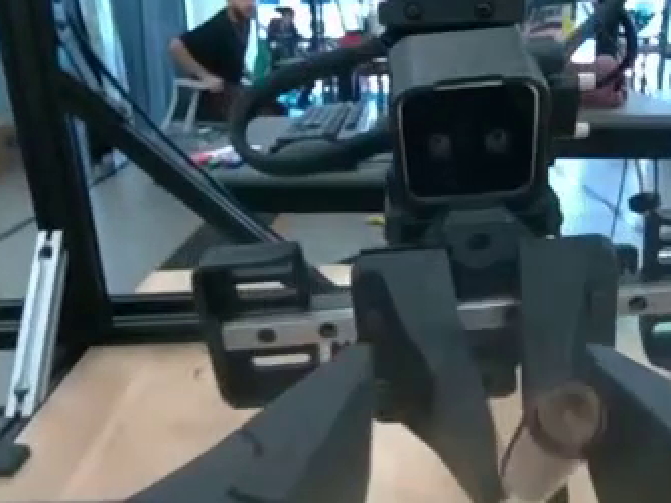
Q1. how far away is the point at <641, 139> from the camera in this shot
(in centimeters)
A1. Estimated at 85.9 centimeters.

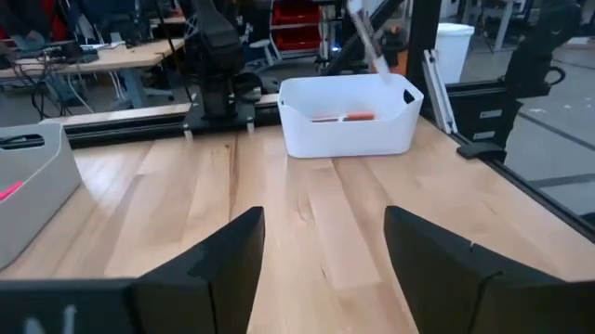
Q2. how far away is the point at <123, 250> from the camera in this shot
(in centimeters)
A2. Estimated at 29.8 centimeters.

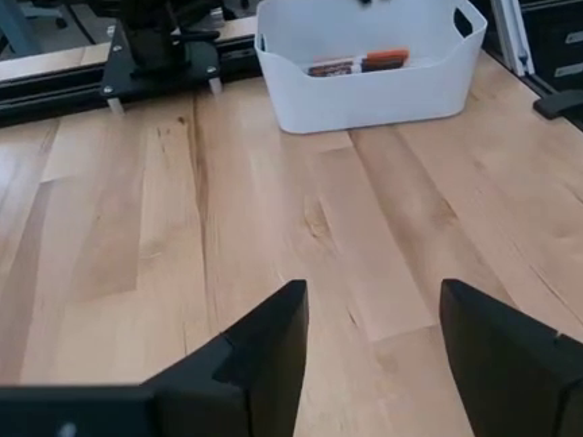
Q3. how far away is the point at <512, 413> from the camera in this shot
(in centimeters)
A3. Estimated at 6.8 centimeters.

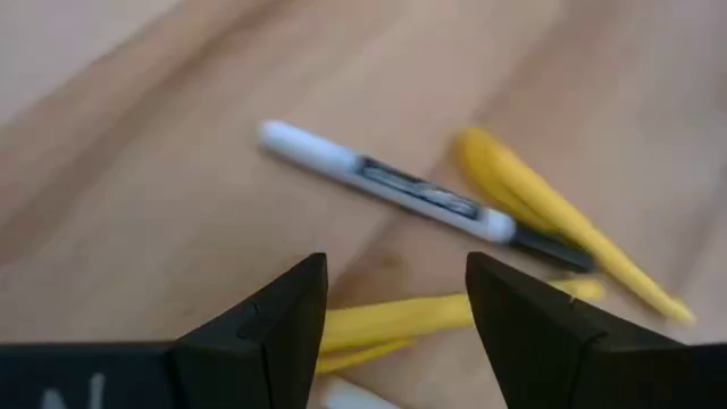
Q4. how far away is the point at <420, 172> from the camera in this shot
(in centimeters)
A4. Estimated at 12.9 centimeters.

